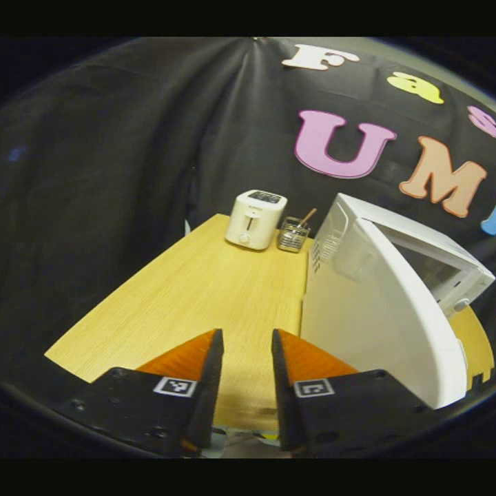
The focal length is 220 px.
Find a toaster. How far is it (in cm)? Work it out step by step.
Location: (255, 219)
Opposite edges: (231, 211), (276, 226)
Span in the image = √((276 - 231)² + (226 - 211)²) = 47 px
Physical span ≈ 12.8 cm
Distance = focal length · physical span / span in the image = 220 · 12.8 / 47 = 59.9 cm
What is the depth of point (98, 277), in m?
0.500
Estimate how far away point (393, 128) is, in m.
0.504
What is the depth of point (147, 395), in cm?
5.7
